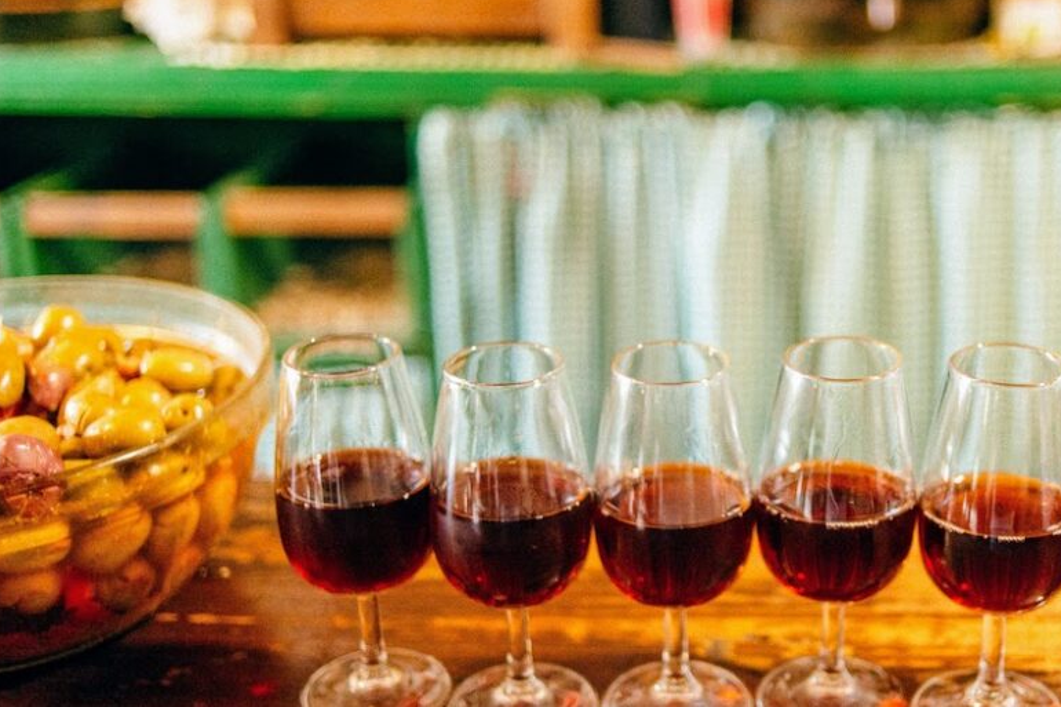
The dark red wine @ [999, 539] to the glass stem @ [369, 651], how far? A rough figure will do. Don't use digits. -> twenty-six centimetres
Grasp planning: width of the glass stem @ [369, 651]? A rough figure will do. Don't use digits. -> one centimetre
